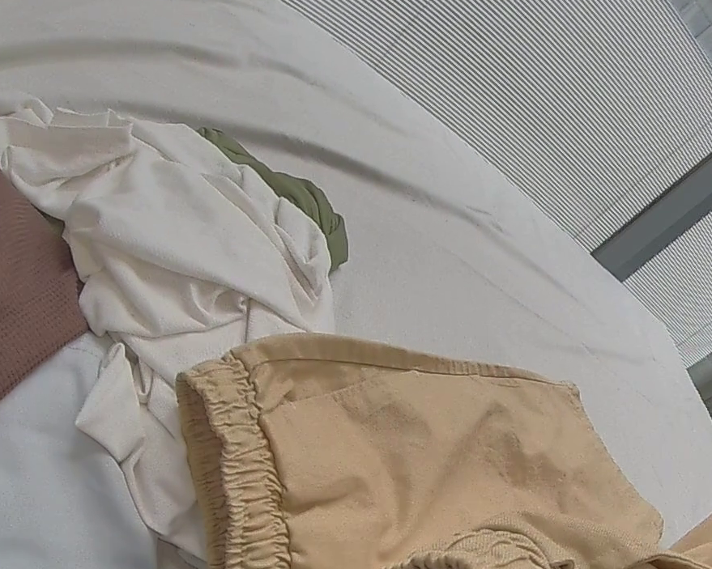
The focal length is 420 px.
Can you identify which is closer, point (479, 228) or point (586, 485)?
point (586, 485)

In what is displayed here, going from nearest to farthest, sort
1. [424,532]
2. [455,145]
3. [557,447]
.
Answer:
[424,532]
[557,447]
[455,145]

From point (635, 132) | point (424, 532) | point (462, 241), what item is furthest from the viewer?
point (635, 132)

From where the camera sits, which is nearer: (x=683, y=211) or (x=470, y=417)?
(x=470, y=417)

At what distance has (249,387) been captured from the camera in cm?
20.1

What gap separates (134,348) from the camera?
206 mm

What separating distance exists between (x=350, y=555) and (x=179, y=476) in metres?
0.087

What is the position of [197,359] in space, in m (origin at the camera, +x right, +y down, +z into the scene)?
(-0.080, 0.034, 0.213)

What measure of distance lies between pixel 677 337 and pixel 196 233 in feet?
5.906

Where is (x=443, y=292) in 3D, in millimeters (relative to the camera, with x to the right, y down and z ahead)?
(95, 8, 466)

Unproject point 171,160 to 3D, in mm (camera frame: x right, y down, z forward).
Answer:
(-133, -89, 307)

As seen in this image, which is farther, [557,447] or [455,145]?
[455,145]

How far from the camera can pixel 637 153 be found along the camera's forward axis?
1143mm

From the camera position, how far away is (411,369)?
1.068ft

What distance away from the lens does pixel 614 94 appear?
106.5cm

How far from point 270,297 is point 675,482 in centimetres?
65.7

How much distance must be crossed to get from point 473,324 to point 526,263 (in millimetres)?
306

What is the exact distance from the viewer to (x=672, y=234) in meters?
1.149

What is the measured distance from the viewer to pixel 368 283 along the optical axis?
402 mm

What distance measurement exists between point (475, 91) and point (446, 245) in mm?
788

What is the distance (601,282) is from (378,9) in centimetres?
93.3

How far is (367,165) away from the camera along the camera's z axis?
0.556 metres

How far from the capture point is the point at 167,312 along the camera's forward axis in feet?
0.713
